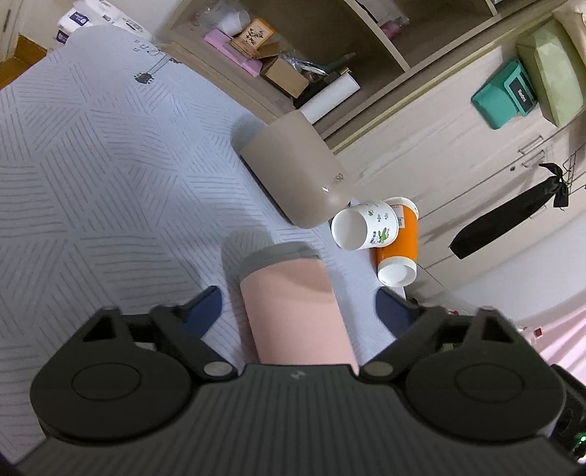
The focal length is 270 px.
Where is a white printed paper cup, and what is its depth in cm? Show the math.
Pixel: (371, 223)
Edge pixels: (361, 203), (367, 248)
Size in pixels = sqrt((367 - 361)^2 + (248 - 203)^2) = 45 px
Physical size ≈ 5.6 cm
Distance = focal length * physical size / size in pixels = 270 * 5.6 / 45 = 33.6 cm
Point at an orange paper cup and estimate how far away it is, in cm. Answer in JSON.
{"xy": [397, 258], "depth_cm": 37.3}
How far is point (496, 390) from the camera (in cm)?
4.2
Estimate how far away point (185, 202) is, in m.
0.20
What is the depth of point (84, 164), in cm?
13.7
